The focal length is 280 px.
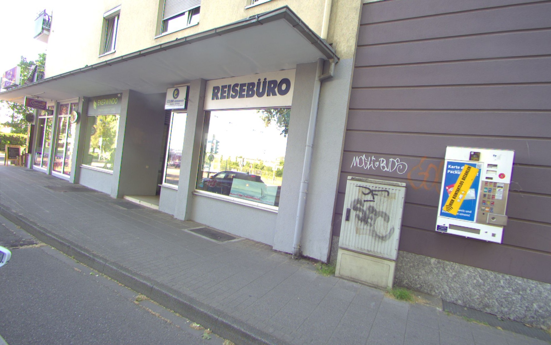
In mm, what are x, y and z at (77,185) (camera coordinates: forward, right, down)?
(10484, -7382, 171)

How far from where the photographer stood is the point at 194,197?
6.55 meters

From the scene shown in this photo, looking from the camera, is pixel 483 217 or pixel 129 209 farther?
pixel 129 209

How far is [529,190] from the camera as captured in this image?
10.8 ft

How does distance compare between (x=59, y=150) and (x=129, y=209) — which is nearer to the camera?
(x=129, y=209)

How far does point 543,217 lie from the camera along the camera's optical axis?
3.25m

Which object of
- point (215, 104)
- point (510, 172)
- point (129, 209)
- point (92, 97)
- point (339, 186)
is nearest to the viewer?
point (510, 172)

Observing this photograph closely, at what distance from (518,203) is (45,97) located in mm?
15610

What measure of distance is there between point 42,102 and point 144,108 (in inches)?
267

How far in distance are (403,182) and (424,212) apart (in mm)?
465

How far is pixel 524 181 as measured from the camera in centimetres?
333

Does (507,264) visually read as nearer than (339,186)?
Yes

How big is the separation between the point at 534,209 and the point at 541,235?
290mm

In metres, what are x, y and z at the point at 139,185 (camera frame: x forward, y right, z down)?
(8.97, -4.36, 0.16)

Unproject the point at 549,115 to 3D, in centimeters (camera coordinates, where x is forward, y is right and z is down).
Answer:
(326, 314, -72)

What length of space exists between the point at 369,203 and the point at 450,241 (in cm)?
109

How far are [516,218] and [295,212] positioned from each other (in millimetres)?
2873

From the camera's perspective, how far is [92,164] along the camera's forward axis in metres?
11.0

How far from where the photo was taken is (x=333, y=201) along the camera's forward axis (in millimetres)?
4334

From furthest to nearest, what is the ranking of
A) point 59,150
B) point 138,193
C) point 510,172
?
point 59,150 → point 138,193 → point 510,172

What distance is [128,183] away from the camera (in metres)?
8.72

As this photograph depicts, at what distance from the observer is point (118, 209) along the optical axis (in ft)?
23.5

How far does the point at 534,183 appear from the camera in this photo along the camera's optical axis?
3.31 meters
